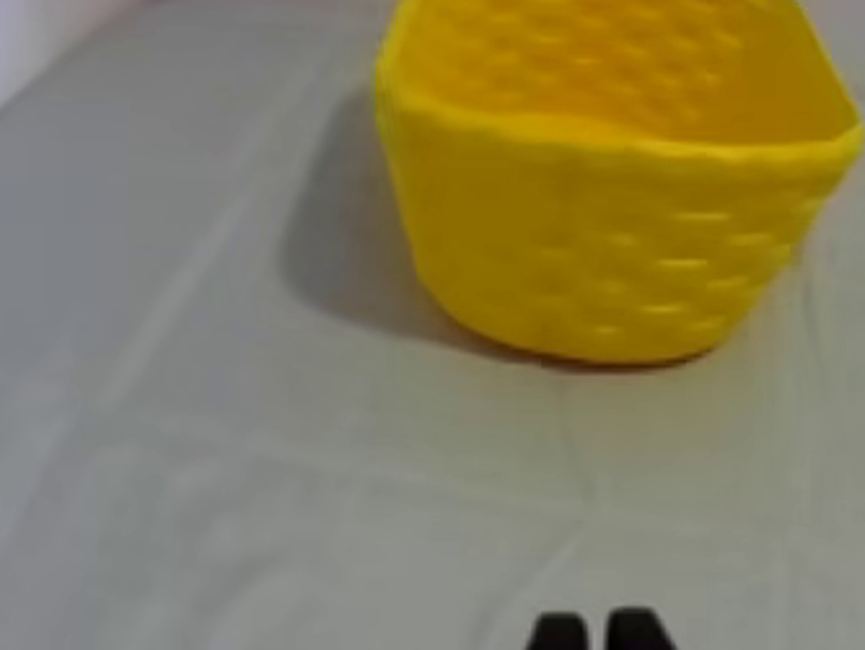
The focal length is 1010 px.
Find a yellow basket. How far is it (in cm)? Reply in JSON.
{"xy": [568, 224], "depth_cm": 36.5}
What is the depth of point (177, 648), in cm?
31.4
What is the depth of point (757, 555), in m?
0.376
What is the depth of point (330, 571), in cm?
34.5
